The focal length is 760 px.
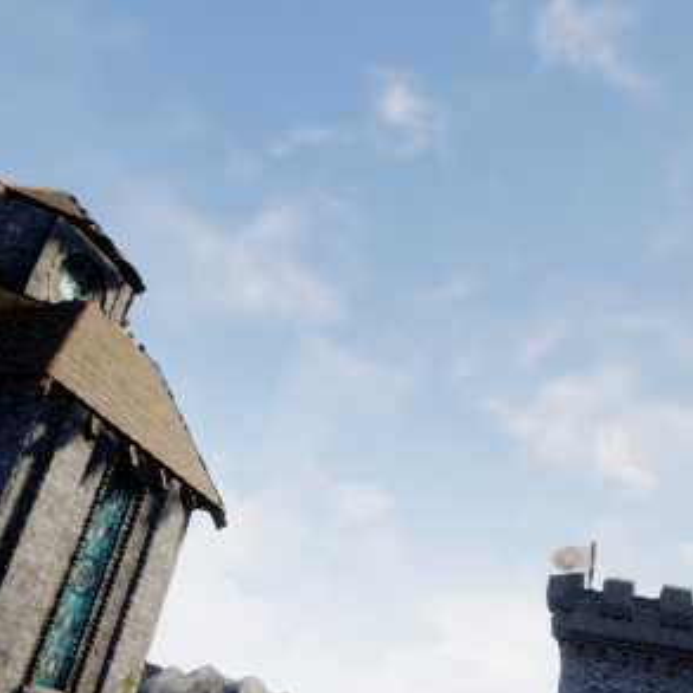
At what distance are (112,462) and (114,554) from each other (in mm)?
2146

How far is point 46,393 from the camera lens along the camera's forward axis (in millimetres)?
13580

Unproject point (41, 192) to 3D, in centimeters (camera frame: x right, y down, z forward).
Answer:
(-866, -422, 2088)

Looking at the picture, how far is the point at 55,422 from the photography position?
47.3ft

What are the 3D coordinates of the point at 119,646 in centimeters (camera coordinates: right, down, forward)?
(-506, 669, 1571)

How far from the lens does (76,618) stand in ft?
49.4

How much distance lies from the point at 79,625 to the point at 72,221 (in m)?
10.5

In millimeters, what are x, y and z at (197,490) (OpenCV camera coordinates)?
(-3730, 3615, 18024)

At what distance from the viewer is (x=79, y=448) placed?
14737mm

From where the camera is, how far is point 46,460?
14.0 m

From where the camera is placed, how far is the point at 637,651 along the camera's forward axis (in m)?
37.5

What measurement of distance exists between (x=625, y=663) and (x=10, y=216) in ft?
112

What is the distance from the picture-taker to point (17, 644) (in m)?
13.4

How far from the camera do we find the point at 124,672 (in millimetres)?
15846

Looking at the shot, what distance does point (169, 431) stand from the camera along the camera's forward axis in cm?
1820

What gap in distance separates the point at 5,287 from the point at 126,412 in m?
4.85

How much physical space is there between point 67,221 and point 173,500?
808 centimetres
